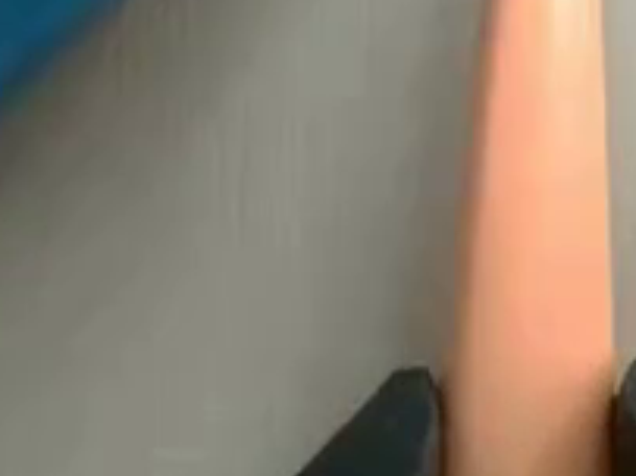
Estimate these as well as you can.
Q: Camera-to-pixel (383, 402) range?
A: Approximately 9.4 cm.
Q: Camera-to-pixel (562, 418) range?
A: Approximately 9.7 cm.
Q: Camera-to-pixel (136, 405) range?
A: Approximately 12.6 cm.
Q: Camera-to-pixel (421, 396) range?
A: Approximately 9.5 cm.
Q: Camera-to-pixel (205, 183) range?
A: Approximately 13.4 cm.
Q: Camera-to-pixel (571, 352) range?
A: Approximately 9.9 cm.
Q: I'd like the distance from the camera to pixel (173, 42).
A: Approximately 13.9 cm.
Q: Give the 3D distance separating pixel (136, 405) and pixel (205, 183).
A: Approximately 2.9 cm.
